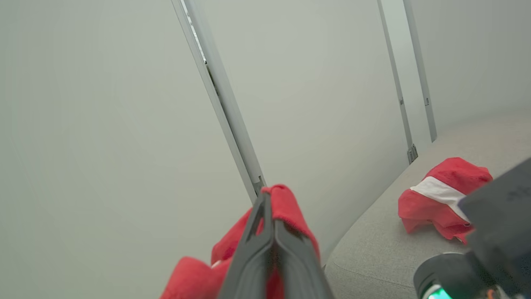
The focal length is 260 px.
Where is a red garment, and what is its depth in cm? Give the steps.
Position in the image: (427, 202)
Edge pixels: (432, 223), (457, 157)
Span in the image = √((457 - 432)² + (223 - 157)²) = 71 px
Physical span ≈ 12.3 cm
Distance = focal length · physical span / span in the image = 260 · 12.3 / 71 = 45.0 cm
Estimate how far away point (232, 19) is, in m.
0.717
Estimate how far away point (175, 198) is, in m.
0.607
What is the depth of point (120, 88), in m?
0.532
